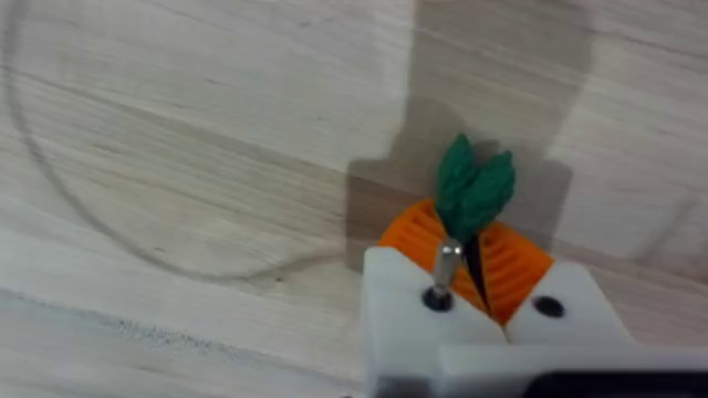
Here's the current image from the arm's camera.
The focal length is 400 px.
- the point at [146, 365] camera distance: 27.2 cm
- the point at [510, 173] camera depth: 18.1 cm
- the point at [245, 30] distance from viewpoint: 16.7 cm
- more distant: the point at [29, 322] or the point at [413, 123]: the point at [29, 322]
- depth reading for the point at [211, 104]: 18.3 cm
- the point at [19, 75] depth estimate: 18.0 cm
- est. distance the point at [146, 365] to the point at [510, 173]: 26.0 cm
